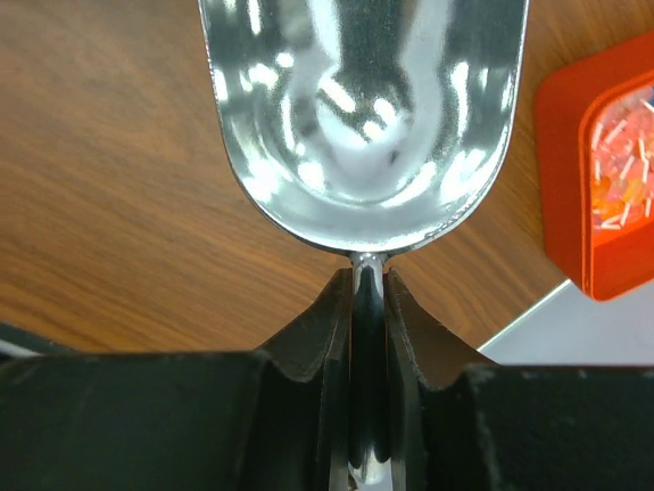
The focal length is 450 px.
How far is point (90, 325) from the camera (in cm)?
31.1
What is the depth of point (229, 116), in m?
0.098
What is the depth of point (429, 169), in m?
0.099
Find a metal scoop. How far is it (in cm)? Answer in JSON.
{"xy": [365, 60], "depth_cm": 9.2}
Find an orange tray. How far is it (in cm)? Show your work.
Location: (632, 117)
Endpoints: (631, 40), (631, 288)
Span in the image = 288 − 40 = 248 px
Real span ≈ 19.4 cm
Distance = focal length × real span / span in the image = 450 × 19.4 / 248 = 35.2 cm
